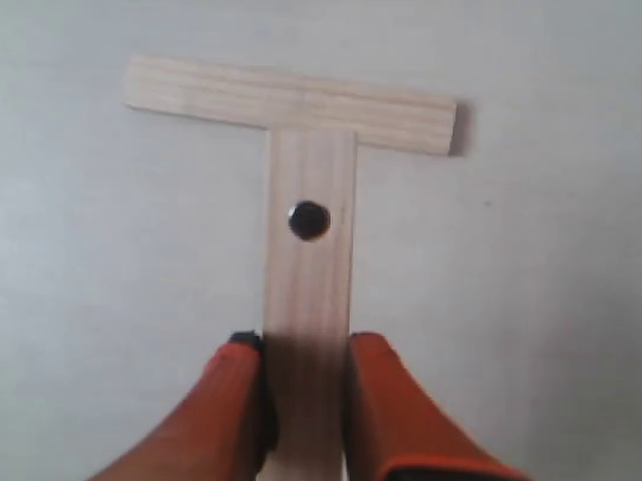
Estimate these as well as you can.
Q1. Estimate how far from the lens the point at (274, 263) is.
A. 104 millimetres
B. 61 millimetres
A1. A

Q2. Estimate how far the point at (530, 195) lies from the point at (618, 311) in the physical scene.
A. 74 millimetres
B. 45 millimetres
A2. B

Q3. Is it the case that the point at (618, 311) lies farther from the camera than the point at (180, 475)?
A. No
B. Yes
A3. B

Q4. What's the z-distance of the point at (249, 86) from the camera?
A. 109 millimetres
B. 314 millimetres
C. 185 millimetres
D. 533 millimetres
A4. C

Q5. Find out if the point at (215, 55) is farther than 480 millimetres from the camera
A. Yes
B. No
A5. B

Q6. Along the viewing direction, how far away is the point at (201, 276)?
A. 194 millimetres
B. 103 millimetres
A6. A

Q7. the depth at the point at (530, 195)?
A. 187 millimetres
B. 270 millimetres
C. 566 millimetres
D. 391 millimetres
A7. A

